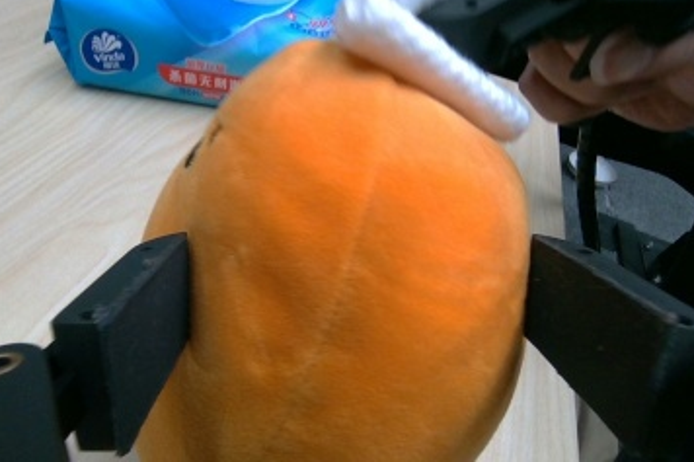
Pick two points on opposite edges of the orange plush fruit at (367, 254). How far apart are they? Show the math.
True span ≈ 6.8 cm
Edges: (191, 250), (528, 259)
Apparent span = √((528 - 191)² + (259 - 250)²) = 337 px
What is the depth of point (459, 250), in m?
0.075
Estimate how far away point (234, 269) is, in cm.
7.9
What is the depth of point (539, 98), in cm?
18.3
